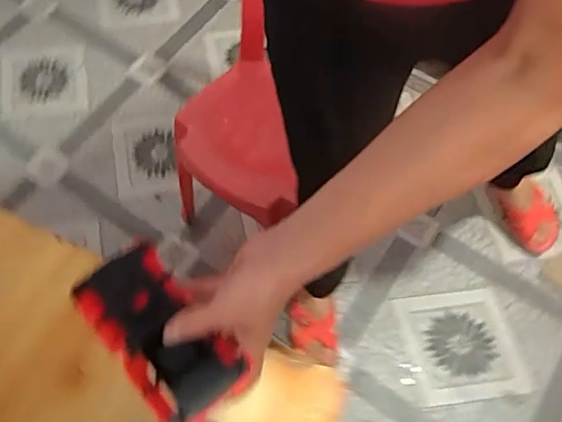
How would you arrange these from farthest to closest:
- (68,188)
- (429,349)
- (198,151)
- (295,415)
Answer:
(68,188), (429,349), (198,151), (295,415)

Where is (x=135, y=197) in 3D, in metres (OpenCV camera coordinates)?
(-0.337, -0.031, 1.267)

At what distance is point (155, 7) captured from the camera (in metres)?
1.53

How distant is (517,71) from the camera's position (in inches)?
12.06

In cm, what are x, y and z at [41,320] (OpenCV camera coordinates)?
(-26.7, 12.2, 61.3)

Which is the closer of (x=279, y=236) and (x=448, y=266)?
(x=279, y=236)

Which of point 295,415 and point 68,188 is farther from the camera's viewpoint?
point 68,188

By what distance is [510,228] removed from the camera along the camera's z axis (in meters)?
1.23

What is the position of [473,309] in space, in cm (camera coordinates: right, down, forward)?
(40.6, 20.8, 115.7)

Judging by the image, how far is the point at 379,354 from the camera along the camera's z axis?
1.12 m

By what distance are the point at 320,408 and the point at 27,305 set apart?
346 mm

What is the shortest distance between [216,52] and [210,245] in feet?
1.84

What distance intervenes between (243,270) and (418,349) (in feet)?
2.64

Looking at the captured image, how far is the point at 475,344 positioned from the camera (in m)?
1.13

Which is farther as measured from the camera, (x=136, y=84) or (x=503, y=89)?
(x=136, y=84)

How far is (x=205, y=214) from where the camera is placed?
1.25 metres

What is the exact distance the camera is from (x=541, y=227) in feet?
3.78

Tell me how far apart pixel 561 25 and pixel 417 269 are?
3.237ft

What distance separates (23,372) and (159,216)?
2.224ft

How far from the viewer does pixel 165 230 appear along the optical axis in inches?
48.46

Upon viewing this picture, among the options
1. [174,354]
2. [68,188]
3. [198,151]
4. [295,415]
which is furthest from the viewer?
[68,188]

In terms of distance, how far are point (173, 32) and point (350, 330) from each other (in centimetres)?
93.5

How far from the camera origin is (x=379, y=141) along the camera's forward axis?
0.38 metres
